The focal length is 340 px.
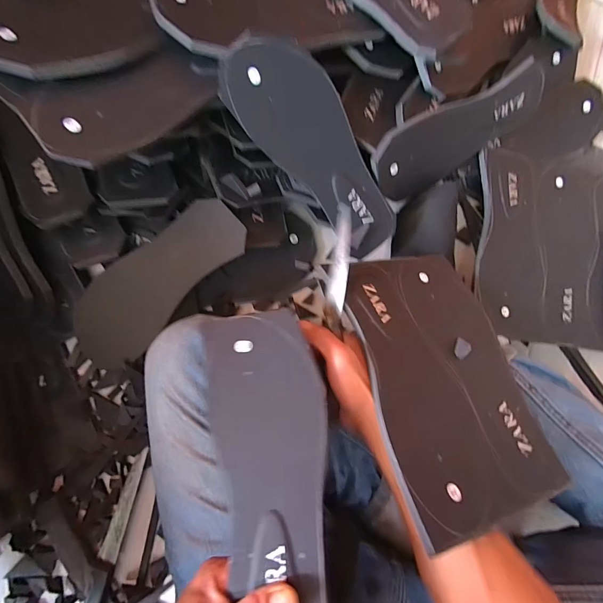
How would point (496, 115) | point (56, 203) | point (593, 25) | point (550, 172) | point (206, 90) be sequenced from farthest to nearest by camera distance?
1. point (593, 25)
2. point (550, 172)
3. point (496, 115)
4. point (56, 203)
5. point (206, 90)

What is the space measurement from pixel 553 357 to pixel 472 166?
29.8cm

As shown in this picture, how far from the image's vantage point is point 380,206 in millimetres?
414

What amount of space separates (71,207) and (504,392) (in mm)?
498

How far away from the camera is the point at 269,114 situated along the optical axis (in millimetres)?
354

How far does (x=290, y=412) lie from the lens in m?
0.285

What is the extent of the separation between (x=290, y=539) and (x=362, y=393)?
0.404 feet

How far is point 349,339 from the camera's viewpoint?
34.9 cm

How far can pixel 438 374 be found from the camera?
0.333m

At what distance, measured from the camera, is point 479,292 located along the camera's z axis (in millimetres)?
436

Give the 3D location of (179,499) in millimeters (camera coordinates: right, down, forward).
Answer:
(-119, 194, 333)

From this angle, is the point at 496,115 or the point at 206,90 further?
the point at 496,115

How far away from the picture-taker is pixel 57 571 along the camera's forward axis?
0.432 metres

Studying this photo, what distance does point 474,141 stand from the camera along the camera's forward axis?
46.2 cm

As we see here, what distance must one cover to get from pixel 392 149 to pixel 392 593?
0.461 m

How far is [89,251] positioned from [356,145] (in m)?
0.334

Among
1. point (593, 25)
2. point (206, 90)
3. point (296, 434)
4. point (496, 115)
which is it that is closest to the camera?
point (296, 434)

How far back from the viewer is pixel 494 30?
1.561 feet

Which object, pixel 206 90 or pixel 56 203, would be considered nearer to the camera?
pixel 206 90

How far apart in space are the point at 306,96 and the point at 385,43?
139mm

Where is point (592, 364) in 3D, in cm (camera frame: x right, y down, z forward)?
(41.4, 8.9, 48.6)

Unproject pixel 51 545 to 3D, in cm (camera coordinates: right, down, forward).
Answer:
(-31.5, 30.7, 43.0)
